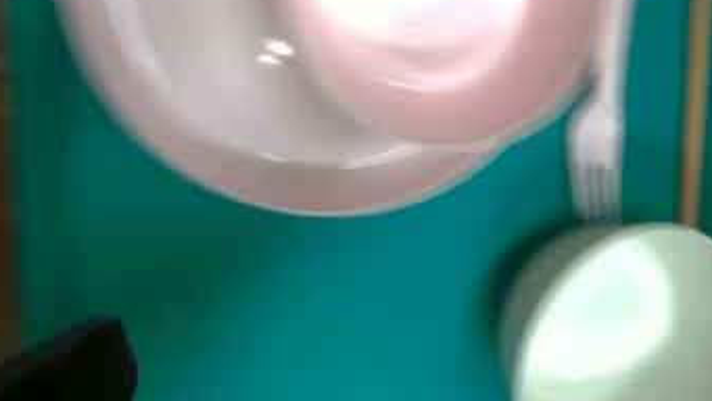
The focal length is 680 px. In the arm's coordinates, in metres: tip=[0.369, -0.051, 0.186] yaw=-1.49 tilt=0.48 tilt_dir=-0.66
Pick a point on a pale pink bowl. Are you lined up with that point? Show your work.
Pale pink bowl: at (452, 72)
Where the gripper would land: (300, 148)
Gap right in the picture ≈ 0.062 m
Gap up in the picture ≈ 0.030 m
Picture right, in the arm's axes = (cos(yaw), sin(yaw)) = (cos(-1.49), sin(-1.49)) = (0.081, -0.997)
Picture up, in the arm's axes = (-sin(yaw), cos(yaw)) = (0.997, 0.081)
Move = gap right × picture right + gap up × picture up = 0.062 × (0.081, -0.997) + 0.030 × (0.997, 0.081) = (0.035, -0.059) m
Goal = tip + move = (0.369, -0.051) + (0.035, -0.059) = (0.404, -0.110) m
Distance to move = √(0.035² + (-0.059)²) = 0.069 m
Lined up (within 0.02 m)? 0.069 ≥ 0.02, so no
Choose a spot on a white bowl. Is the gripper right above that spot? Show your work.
White bowl: at (629, 318)
Where the gripper would land: (300, 148)
Gap right in the picture ≈ 0.155 m
Gap up in the picture ≈ -0.091 m
Picture right, in the arm's axes = (cos(yaw), sin(yaw)) = (cos(-1.49), sin(-1.49)) = (0.081, -0.997)
Picture up, in the arm's axes = (-sin(yaw), cos(yaw)) = (0.997, 0.081)
Move = gap right × picture right + gap up × picture up = 0.155 × (0.081, -0.997) + (-0.091) × (0.997, 0.081) = (-0.078, -0.162) m
Goal = tip + move = (0.369, -0.051) + (-0.078, -0.162) = (0.291, -0.213) m
Distance to move = √((-0.078)² + (-0.162)²) = 0.180 m
Lined up (within 0.02 m)? 0.180 ≥ 0.02, so no
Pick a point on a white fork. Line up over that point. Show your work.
White fork: at (596, 132)
Where the gripper would land: (300, 148)
Gap right in the picture ≈ 0.131 m
Gap up in the picture ≈ 0.002 m
Picture right, in the arm's axes = (cos(yaw), sin(yaw)) = (cos(-1.49), sin(-1.49)) = (0.081, -0.997)
Picture up, in the arm's axes = (-sin(yaw), cos(yaw)) = (0.997, 0.081)
Move = gap right × picture right + gap up × picture up = 0.131 × (0.081, -0.997) + 0.002 × (0.997, 0.081) = (0.013, -0.130) m
Goal = tip + move = (0.369, -0.051) + (0.013, -0.130) = (0.382, -0.181) m
Distance to move = √(0.013² + (-0.130)²) = 0.131 m
Lined up already (within 0.02 m)? 0.131 ≥ 0.02, so no
